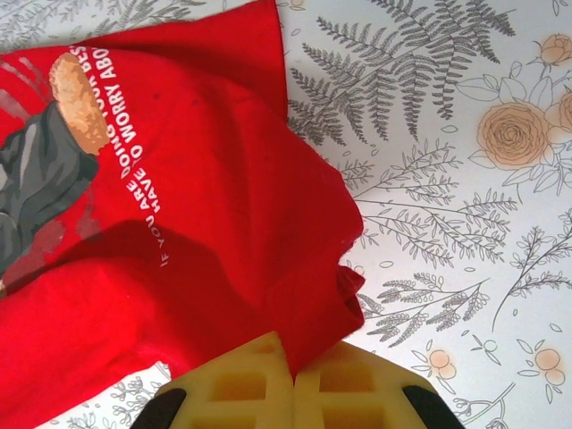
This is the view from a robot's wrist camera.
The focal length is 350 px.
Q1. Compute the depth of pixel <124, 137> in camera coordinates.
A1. Approximately 22.1 cm.

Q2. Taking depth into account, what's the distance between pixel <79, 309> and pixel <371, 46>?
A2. approx 24.3 cm

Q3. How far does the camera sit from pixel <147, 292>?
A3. Roughly 20.8 cm from the viewpoint.

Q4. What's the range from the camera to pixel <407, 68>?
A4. Its depth is about 21.5 cm.

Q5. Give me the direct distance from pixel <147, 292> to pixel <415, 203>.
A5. Around 16.8 cm.

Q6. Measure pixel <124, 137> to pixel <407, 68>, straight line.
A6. Somewhere around 18.3 cm.

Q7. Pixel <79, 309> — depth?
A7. Roughly 21.0 cm.

